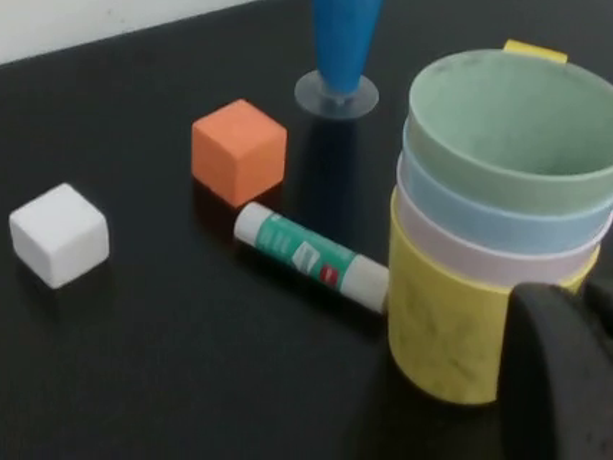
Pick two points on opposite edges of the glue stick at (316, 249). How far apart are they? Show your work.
Physical size ~ 2.0 cm
Endpoints: (304, 274), (323, 236)
Size in the image = sqrt((323 - 304)**2 + (274 - 236)**2) = 42 px
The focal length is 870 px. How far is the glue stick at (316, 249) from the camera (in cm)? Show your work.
Depth = focal length * physical size / size in the image = 870 * 2.0 / 42 = 41.4 cm
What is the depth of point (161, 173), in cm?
49.3
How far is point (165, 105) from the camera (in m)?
0.549
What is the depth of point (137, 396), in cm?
37.0
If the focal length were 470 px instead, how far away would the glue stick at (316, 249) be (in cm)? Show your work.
Depth = focal length * physical size / size in the image = 470 * 2.0 / 42 = 22.4 cm
